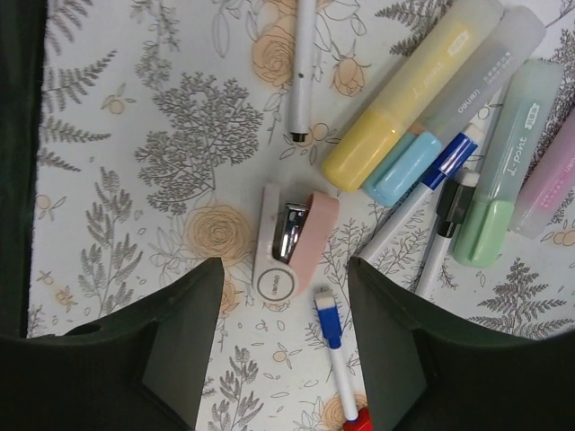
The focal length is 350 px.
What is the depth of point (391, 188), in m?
0.192
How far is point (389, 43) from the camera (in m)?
0.184
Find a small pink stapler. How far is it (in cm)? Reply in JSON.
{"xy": [292, 242], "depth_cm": 19.5}
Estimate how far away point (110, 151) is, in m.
0.197
